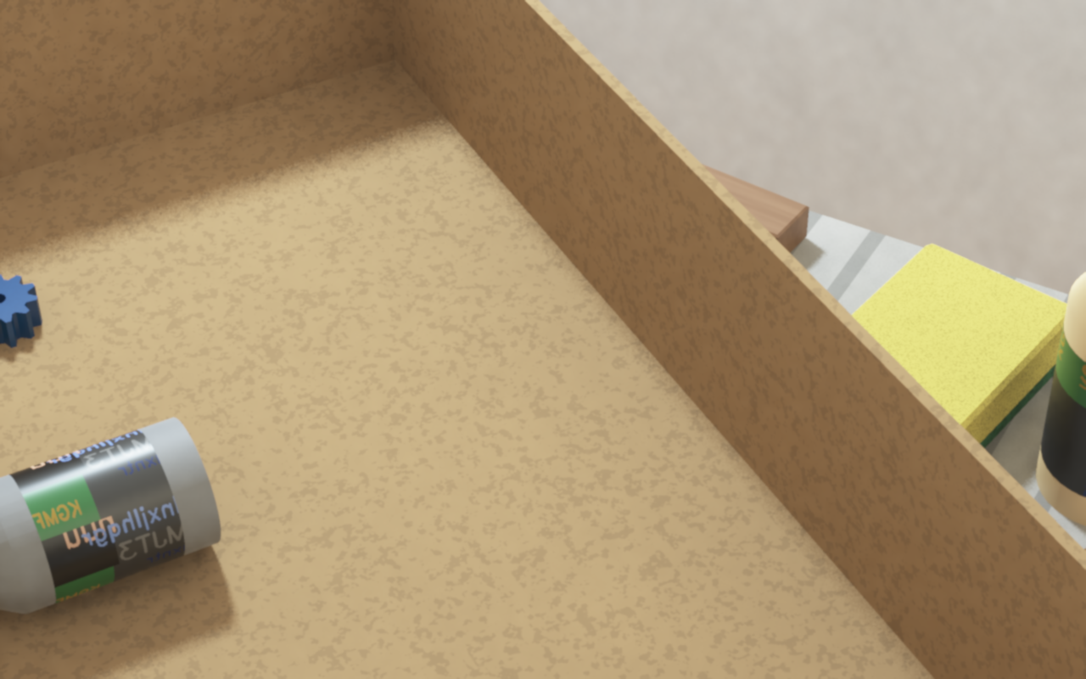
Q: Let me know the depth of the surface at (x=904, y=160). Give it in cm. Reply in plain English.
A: The image puts the surface at (x=904, y=160) at a depth of 142.8 cm.
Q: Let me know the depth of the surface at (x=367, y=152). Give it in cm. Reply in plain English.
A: The image puts the surface at (x=367, y=152) at a depth of 109.8 cm.
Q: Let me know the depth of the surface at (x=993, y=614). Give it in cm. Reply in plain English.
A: The image puts the surface at (x=993, y=614) at a depth of 78.8 cm.
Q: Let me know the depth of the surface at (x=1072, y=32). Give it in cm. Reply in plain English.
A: The image puts the surface at (x=1072, y=32) at a depth of 128.8 cm.
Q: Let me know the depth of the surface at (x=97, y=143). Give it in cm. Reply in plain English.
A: The image puts the surface at (x=97, y=143) at a depth of 110.0 cm.
